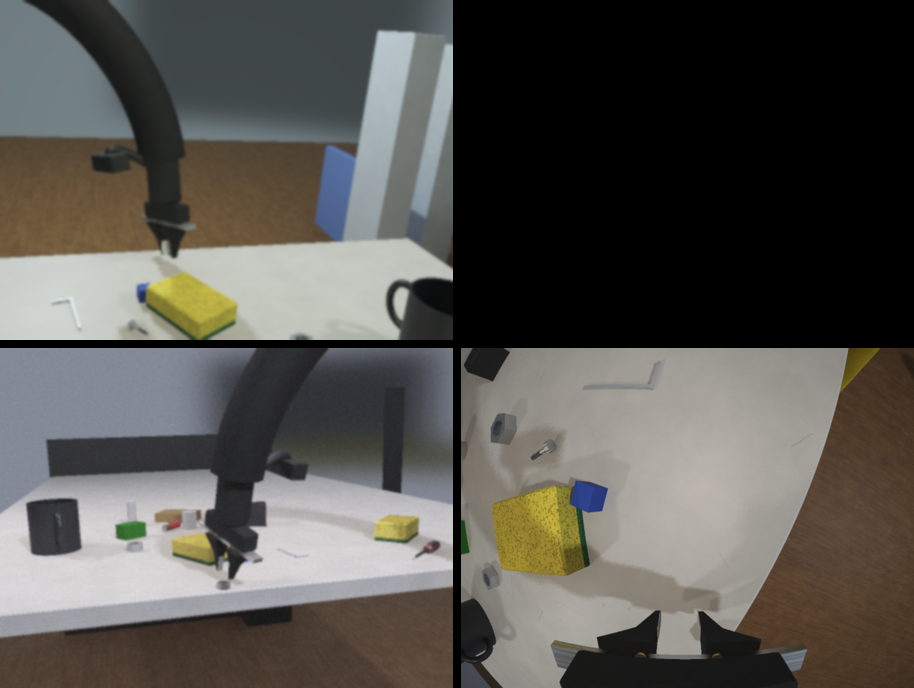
- more distant of the mug at pixel (475, 632) / the block at pixel (588, 496): The mug
- 3D dist the block at pixel (588, 496) to the sponge at pixel (541, 533): 4.7 cm
- farther one between the hex key at pixel (630, 386) and the nut at pixel (492, 578): The nut
